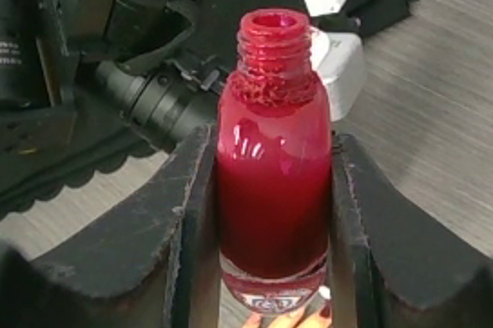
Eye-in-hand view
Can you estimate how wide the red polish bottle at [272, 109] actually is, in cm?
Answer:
1.9 cm
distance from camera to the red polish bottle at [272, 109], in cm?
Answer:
11.6 cm
